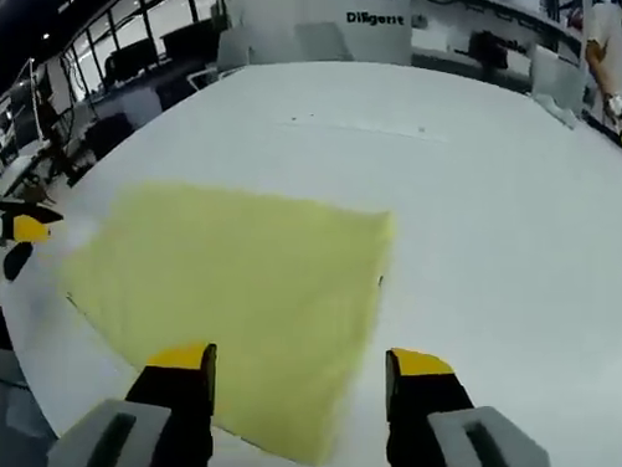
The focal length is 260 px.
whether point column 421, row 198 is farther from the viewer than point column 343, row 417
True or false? true
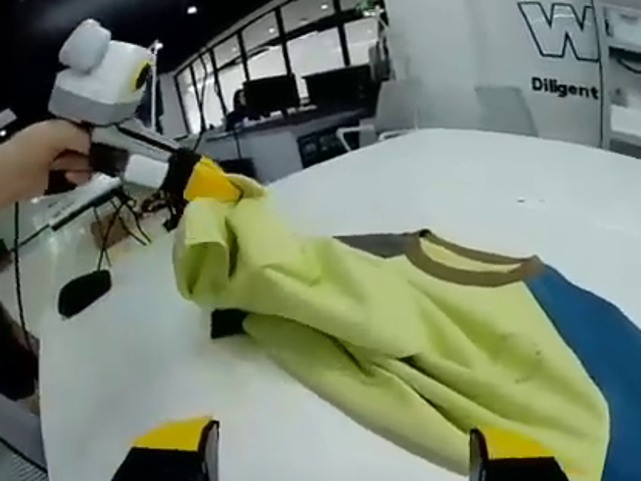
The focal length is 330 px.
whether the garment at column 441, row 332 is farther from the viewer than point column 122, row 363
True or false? false
